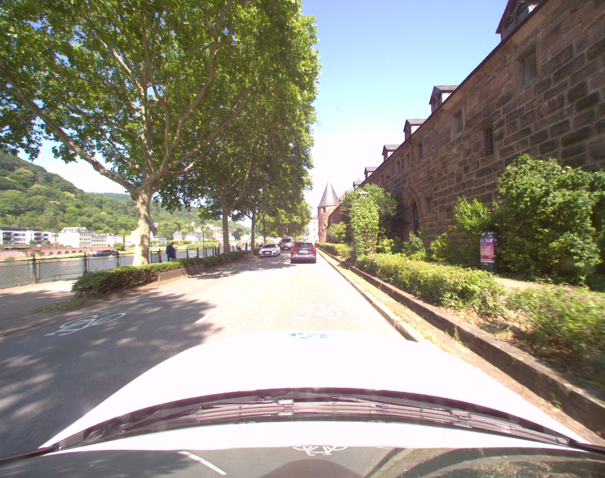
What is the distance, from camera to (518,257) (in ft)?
23.4

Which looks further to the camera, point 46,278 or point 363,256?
point 46,278

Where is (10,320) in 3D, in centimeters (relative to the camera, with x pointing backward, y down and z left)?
(-560, 181, 658)

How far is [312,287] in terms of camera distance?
759 cm

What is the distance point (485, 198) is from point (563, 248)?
5679 mm

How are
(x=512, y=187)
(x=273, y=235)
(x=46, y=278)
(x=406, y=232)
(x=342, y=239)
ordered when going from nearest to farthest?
1. (x=512, y=187)
2. (x=46, y=278)
3. (x=406, y=232)
4. (x=342, y=239)
5. (x=273, y=235)

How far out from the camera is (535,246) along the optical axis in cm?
689

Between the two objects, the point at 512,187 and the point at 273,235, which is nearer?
the point at 512,187

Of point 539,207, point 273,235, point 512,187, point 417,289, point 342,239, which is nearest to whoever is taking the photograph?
point 417,289

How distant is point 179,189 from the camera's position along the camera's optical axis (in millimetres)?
26658

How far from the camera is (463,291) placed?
394cm

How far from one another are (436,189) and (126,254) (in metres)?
20.4

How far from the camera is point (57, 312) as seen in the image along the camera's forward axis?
612cm

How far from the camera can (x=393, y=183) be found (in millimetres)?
22469

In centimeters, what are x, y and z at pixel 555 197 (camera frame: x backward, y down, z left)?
(-594, -101, -625)

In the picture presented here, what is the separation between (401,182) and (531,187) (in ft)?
48.3

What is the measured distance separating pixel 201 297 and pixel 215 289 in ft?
4.14

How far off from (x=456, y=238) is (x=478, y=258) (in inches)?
131

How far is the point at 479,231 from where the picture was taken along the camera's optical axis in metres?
8.61

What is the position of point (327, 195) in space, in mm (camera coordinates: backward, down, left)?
(-74876, -13014, -7730)

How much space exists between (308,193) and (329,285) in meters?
35.0

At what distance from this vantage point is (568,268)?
6.38 metres

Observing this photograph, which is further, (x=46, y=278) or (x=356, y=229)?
(x=46, y=278)
